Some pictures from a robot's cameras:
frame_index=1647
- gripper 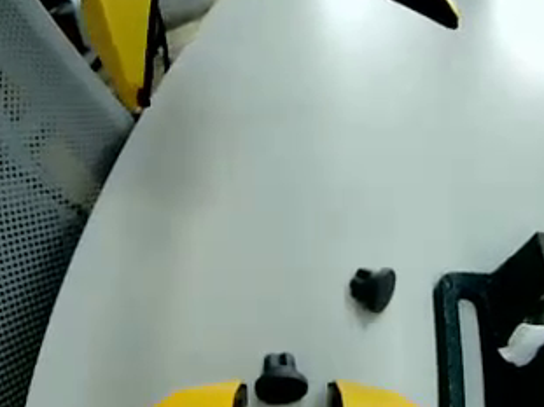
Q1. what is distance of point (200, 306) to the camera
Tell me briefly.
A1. Along the camera's viewing axis, point (200, 306) is 15.3 centimetres out.

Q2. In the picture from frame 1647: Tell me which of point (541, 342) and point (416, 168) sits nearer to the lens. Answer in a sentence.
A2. In the depth comparison of point (541, 342) and point (416, 168), the closer one is point (541, 342).

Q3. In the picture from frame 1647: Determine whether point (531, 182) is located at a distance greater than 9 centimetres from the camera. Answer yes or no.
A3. Yes.

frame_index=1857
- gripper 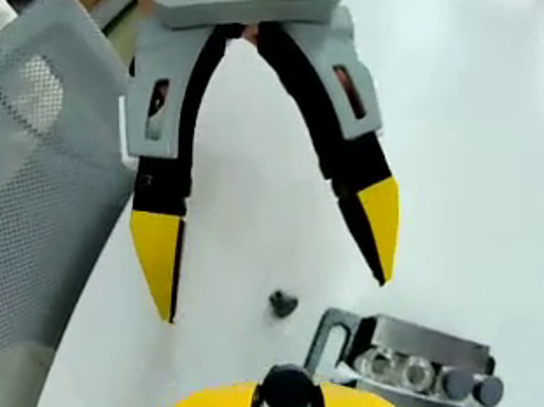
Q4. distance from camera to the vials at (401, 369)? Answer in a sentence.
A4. The distance from the camera to the vials at (401, 369) is 18.5 centimetres.

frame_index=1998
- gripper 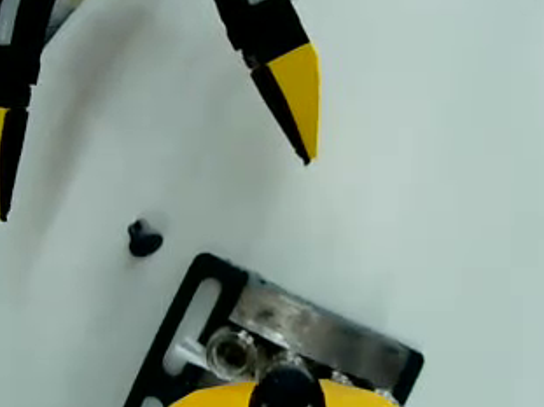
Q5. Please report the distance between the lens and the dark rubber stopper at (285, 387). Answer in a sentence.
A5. The estimated depth of the dark rubber stopper at (285, 387) from the camera is 11.7 centimetres.

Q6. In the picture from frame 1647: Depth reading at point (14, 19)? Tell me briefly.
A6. Point (14, 19) sits 16.1 centimetres from the camera.

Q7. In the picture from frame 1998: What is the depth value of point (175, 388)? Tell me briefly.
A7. Looking through the camera, point (175, 388) is about 17.4 centimetres away.

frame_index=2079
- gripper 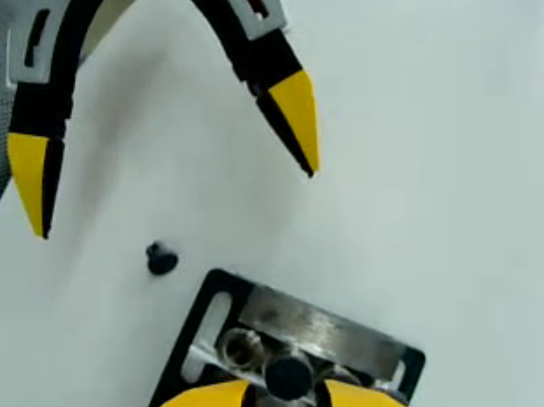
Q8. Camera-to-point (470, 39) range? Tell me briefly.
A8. Measured from the camera, point (470, 39) is 27.8 centimetres away.

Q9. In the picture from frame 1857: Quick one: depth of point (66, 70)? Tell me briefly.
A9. Measured from the camera, point (66, 70) is 24.5 centimetres away.

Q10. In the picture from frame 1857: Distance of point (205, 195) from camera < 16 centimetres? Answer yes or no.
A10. No.

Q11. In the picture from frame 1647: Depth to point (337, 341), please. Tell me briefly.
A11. Measured from the camera, point (337, 341) is 14.0 centimetres away.

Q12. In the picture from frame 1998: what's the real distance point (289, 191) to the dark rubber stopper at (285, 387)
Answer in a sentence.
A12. The vector from point (289, 191) to the dark rubber stopper at (285, 387) has a length of 11.3 centimetres.

